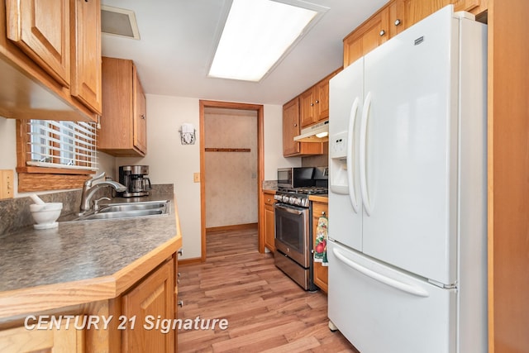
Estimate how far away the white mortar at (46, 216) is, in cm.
103.0
